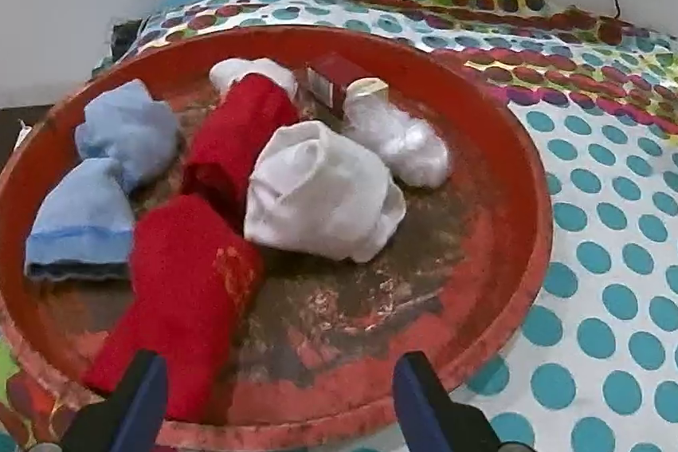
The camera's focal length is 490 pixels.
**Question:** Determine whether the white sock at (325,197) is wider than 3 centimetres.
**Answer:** yes

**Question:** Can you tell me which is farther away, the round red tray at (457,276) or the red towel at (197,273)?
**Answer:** the round red tray

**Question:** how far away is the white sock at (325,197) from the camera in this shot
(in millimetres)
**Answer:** 220 millimetres

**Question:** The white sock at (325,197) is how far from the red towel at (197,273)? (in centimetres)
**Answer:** 6.7 centimetres

